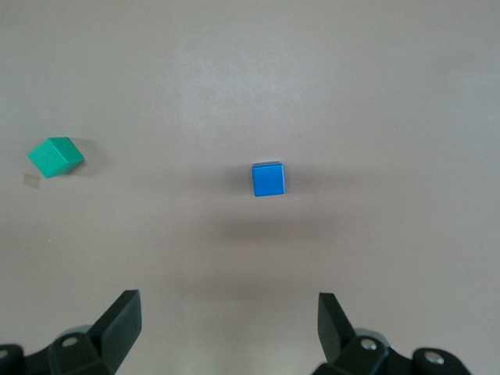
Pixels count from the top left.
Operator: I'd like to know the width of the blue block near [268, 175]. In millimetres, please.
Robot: 50 millimeters
